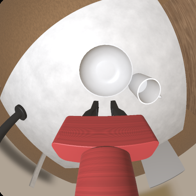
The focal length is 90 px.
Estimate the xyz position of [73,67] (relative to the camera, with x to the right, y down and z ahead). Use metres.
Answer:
(-0.079, -0.098, 0.264)

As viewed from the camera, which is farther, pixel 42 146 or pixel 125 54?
pixel 42 146

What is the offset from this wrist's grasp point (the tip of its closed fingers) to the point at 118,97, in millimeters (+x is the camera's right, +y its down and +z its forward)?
(58, -13, 140)

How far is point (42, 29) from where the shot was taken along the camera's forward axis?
0.780m

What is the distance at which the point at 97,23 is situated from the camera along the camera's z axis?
204mm

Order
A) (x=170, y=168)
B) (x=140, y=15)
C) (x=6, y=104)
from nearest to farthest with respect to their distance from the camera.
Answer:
(x=140, y=15), (x=6, y=104), (x=170, y=168)

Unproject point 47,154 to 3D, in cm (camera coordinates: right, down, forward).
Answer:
(-39.8, 43.5, 51.1)

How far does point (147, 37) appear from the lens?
0.208 metres

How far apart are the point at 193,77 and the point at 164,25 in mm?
404

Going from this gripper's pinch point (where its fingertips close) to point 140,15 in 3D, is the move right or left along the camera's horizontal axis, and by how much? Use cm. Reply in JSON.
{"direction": "right", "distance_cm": 11.9}

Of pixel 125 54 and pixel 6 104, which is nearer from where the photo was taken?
pixel 125 54

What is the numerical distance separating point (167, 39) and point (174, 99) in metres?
0.258

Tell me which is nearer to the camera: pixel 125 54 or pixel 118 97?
pixel 125 54

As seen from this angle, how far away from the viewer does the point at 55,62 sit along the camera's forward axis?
25.9cm

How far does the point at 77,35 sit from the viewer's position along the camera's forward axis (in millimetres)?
223

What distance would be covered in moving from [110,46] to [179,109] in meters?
0.436

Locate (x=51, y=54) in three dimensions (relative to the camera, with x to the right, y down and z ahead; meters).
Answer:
(-0.162, -0.146, 0.248)

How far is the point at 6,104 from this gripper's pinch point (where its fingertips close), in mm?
641

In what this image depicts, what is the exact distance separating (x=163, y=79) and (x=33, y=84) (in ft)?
1.670

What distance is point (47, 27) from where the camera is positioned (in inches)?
30.46

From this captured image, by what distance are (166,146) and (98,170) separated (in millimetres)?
1454

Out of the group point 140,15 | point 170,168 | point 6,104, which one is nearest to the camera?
point 140,15

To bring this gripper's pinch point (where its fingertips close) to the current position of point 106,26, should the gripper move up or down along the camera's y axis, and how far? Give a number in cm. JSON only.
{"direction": "up", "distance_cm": 23.0}

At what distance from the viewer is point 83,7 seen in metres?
0.179

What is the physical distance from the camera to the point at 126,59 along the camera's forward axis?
219 mm

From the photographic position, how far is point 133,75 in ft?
0.833

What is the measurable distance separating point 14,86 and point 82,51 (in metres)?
0.384
